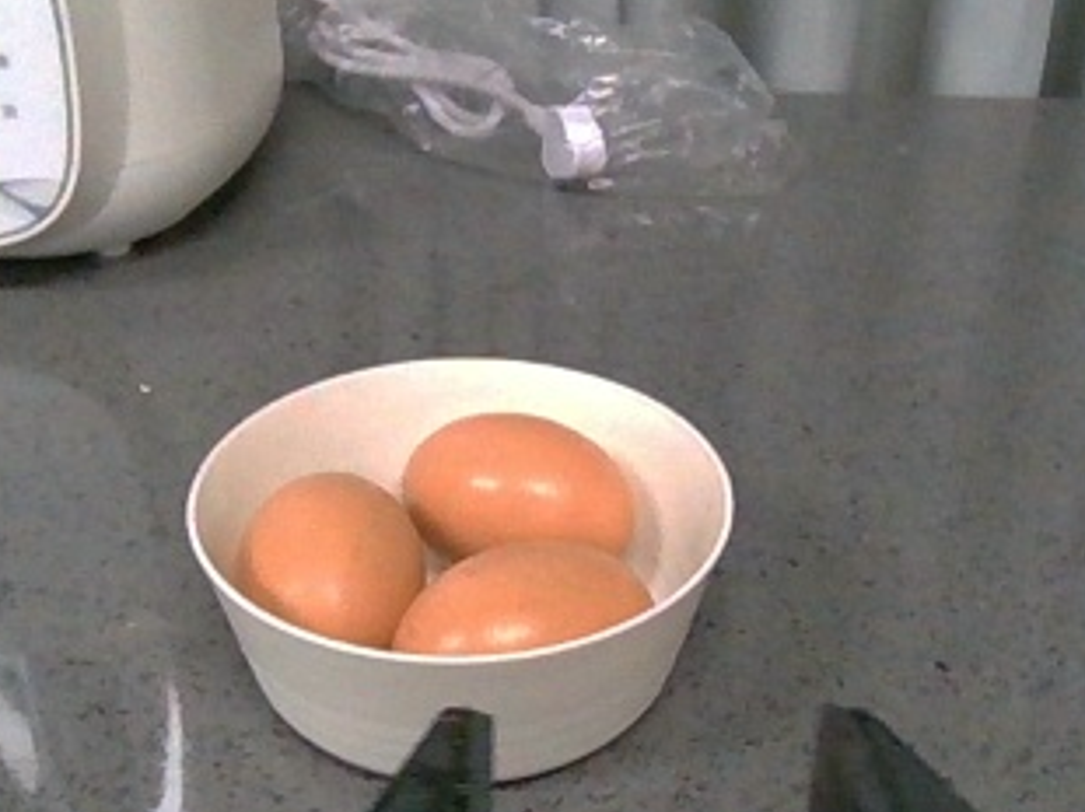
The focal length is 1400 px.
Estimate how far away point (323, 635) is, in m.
0.284
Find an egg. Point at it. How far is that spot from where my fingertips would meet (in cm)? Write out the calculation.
Where the fingertips would meet: at (619, 747), depth ≈ 10.0 cm
Egg: at (334, 558), depth ≈ 29.1 cm
Ahead = object depth - fingertip depth = 29.1 - 10.0 = 19.1 cm
Right of the fingertips ≈ -4.5 cm
Down from the fingertips ≈ 0.3 cm
Distance = sqrt(ahead^2 + right^2 + down^2) = sqrt(19.1^2 + (-4.5)^2 + 0.3^2) = 19.6 cm
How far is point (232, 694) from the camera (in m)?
0.315
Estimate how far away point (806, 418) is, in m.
0.423
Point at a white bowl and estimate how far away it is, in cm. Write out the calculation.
Pixel: (565, 698)
Opposite edges: (204, 570), (708, 570)
Apparent span = 708 - 204 = 504 px
Physical span ≈ 10.7 cm
Depth = focal length * physical span / apparent span = 1400 * 10.7 / 504 = 29.7 cm
